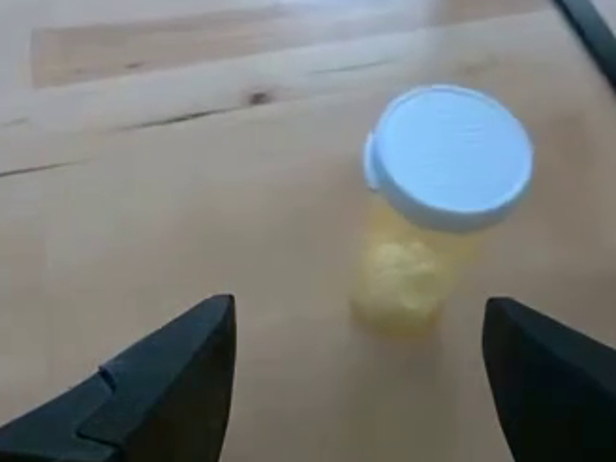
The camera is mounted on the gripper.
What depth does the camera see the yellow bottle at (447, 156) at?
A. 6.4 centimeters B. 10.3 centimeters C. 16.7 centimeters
B. 10.3 centimeters
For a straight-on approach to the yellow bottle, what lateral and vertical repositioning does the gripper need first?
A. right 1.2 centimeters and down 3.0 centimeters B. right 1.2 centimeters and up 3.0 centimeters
B. right 1.2 centimeters and up 3.0 centimeters
